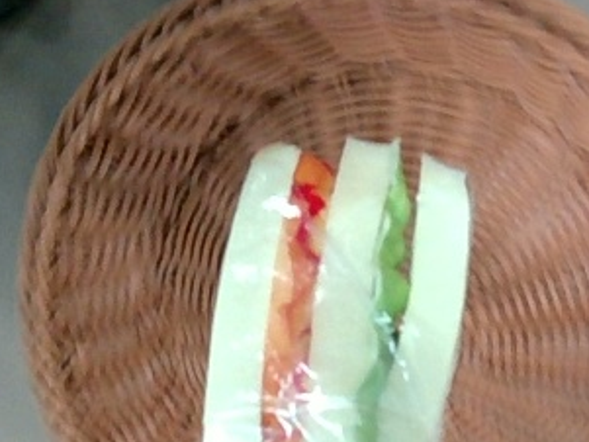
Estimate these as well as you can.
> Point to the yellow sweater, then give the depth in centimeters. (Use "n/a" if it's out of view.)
n/a
> Compute the depth of the spot at (282, 196) in camera coordinates. [centimeters]
about 18.7cm
> Give the depth of the basket seen at (578, 194) relative to the camera. [centimeters]
(Use "n/a" if it's out of view.)
about 27.3cm
> Estimate the distance that separates the spot at (321, 411) and the sandwich seen at (333, 370). [centimeters]
(Use "n/a" if it's out of view.)
about 0.9cm
